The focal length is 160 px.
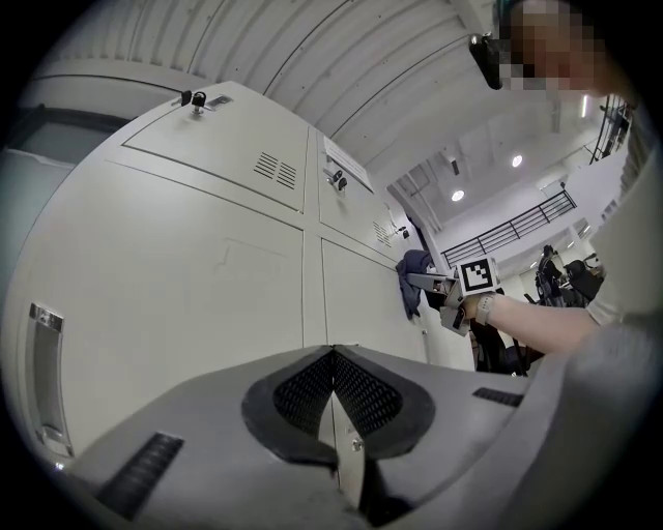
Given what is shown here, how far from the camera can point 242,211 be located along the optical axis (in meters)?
0.15

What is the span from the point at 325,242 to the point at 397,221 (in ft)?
1.51

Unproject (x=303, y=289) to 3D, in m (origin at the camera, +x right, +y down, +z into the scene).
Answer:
(-0.032, 0.027, 0.171)

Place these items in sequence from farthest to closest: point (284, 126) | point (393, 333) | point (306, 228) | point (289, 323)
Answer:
point (284, 126) → point (393, 333) → point (306, 228) → point (289, 323)

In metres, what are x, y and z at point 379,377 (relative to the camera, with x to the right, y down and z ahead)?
(0.022, 0.053, 0.062)

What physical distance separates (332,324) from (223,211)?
0.17 metres

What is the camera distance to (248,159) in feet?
0.61

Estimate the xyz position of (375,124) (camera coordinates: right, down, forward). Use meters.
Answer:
(0.419, -1.351, 1.177)

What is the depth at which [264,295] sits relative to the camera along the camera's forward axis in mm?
139

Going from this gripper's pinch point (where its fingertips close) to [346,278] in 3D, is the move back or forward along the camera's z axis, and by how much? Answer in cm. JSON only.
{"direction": "forward", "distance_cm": 11.9}

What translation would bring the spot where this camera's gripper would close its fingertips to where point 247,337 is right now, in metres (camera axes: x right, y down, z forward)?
(-0.078, 0.007, 0.003)

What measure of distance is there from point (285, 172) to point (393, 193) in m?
4.51

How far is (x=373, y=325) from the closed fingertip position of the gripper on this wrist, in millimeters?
137

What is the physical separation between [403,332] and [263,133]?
1.586 ft

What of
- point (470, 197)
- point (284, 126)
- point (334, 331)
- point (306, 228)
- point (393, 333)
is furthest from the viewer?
point (470, 197)

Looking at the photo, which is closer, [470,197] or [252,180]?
[252,180]

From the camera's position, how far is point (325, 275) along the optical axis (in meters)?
0.20

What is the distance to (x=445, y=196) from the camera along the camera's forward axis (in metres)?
4.10

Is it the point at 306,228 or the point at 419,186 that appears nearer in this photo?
the point at 306,228

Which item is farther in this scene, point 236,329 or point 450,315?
point 450,315

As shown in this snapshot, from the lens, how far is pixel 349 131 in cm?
125.4

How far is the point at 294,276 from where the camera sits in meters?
0.17

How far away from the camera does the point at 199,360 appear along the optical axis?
0.08 metres

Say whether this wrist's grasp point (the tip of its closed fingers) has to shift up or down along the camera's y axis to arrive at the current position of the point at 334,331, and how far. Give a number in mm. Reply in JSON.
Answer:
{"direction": "down", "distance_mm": 26}

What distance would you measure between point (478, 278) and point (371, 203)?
341mm

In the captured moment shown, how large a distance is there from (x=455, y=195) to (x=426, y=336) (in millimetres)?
5581

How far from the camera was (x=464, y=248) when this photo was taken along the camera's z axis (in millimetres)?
3991
